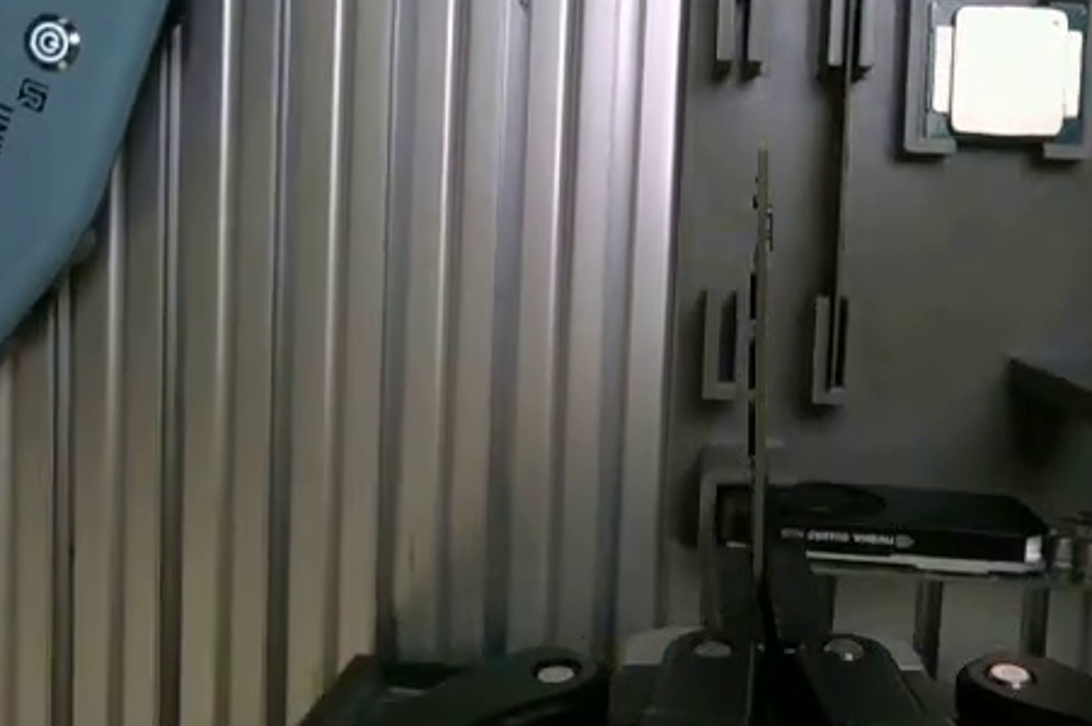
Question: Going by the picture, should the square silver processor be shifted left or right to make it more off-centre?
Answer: right

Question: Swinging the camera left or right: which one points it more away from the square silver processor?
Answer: left

